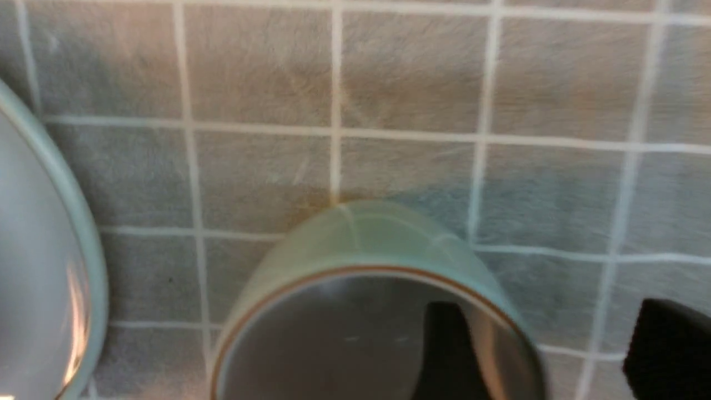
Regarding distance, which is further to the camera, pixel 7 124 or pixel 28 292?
pixel 28 292

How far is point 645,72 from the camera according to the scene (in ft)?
0.529

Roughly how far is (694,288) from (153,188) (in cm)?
19.7

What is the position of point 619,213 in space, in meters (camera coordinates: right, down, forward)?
(0.088, 0.001, 0.176)

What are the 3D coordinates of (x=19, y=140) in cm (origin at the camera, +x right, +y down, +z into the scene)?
(-10.3, -2.1, 15.1)

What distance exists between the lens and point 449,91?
0.163 metres

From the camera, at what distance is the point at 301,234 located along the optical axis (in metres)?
0.173

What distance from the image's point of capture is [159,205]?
0.578ft

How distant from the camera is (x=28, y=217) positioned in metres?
0.162

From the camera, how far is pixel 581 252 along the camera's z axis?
0.592 ft

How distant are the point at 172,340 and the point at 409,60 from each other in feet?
0.446

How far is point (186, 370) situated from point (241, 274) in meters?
0.049

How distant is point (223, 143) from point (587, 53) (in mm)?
121

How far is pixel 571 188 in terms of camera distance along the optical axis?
0.173 meters

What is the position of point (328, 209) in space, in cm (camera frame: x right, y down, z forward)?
(-1.3, 0.0, 17.6)

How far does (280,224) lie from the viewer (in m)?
0.178

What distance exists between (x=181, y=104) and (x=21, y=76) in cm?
5.1

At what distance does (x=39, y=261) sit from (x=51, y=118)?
0.156 feet

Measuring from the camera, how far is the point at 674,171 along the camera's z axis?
17.1cm
